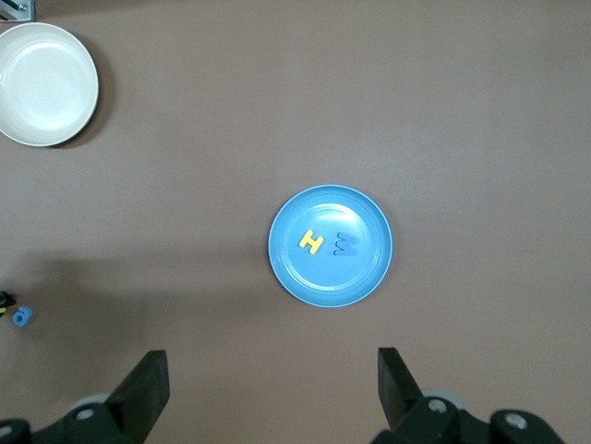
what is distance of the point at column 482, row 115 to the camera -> approx. 574 millimetres
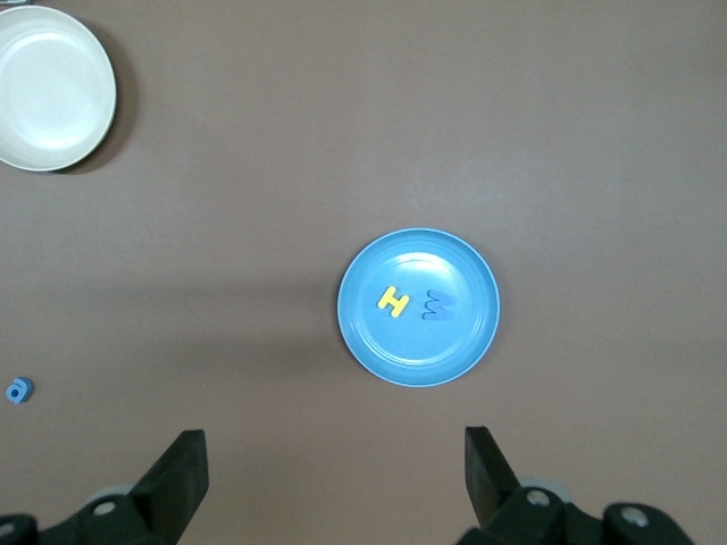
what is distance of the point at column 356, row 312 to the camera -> approx. 555 millimetres
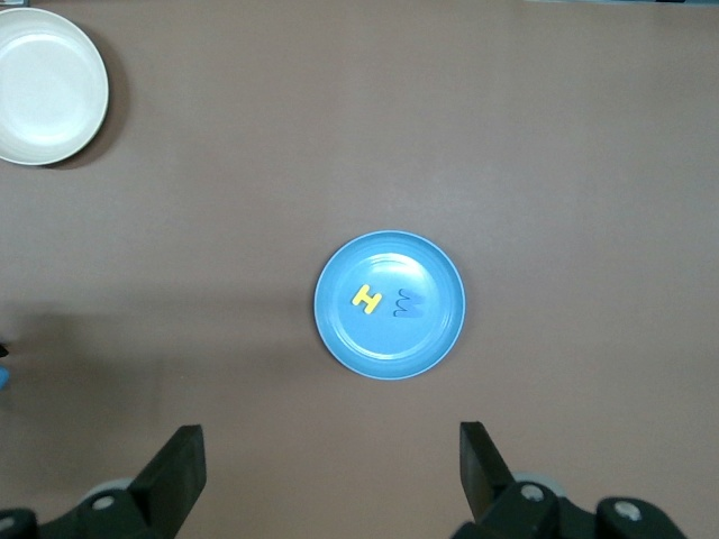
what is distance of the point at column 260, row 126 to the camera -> approx. 583 millimetres
